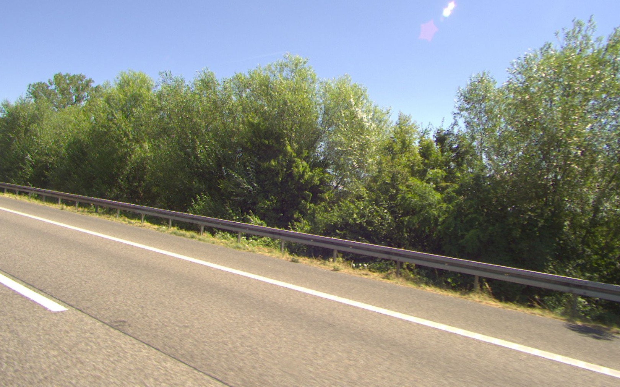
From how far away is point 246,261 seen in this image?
31.7 ft

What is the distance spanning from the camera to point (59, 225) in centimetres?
1258

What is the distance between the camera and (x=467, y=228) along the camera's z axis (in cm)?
1188

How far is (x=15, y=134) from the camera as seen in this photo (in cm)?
3137

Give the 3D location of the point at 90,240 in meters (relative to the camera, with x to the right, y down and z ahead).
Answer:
(-5.88, 1.21, 10.24)

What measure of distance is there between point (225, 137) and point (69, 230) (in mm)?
8869

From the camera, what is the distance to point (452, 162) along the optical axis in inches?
570

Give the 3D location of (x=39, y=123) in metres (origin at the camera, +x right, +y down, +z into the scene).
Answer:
(-21.22, -5.28, 30.55)

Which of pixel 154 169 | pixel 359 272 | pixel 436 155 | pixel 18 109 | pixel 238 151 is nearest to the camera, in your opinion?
pixel 359 272

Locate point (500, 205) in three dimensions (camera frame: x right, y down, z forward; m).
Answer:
(6.80, 0.42, 13.24)

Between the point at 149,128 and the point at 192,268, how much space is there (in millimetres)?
13243

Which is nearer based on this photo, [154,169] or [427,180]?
[427,180]

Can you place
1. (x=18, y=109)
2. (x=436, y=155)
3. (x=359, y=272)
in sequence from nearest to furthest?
(x=359, y=272)
(x=436, y=155)
(x=18, y=109)

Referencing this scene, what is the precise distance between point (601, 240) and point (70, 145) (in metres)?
30.0

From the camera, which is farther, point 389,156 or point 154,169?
point 154,169

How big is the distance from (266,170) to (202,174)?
151 inches

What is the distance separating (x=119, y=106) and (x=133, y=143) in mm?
2302

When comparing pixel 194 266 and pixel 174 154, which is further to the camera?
pixel 174 154

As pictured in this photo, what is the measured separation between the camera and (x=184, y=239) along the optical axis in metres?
13.1

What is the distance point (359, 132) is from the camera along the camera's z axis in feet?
46.4

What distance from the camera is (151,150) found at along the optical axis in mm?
22116

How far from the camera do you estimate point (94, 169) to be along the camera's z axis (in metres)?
25.3

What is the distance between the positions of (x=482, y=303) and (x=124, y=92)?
23864mm
